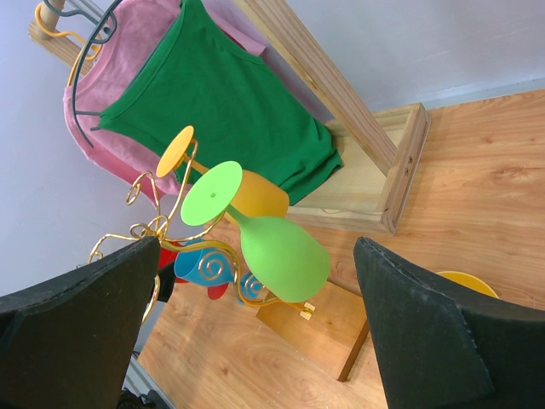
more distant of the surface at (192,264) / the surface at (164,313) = the surface at (164,313)
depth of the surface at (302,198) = 74.0 cm
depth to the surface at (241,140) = 72.2 cm
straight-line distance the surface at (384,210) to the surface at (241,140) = 34.9 cm
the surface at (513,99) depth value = 51.9 cm
